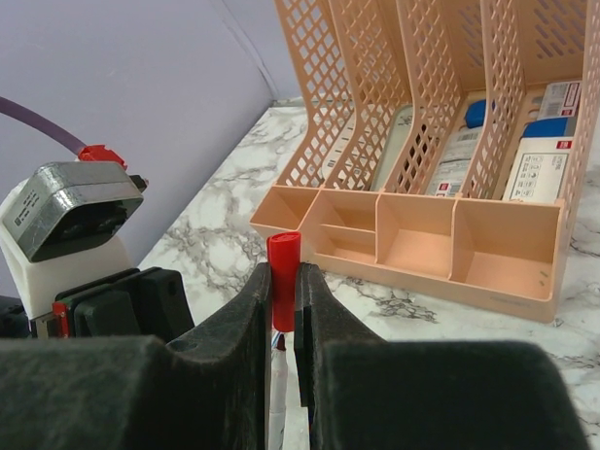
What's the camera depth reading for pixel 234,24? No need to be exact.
~768 mm.
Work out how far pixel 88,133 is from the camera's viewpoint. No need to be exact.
~650 mm.
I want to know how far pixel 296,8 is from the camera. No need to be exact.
~488 mm.
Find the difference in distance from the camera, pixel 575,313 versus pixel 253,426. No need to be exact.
~240 mm.
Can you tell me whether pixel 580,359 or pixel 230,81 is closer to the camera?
Pixel 580,359.
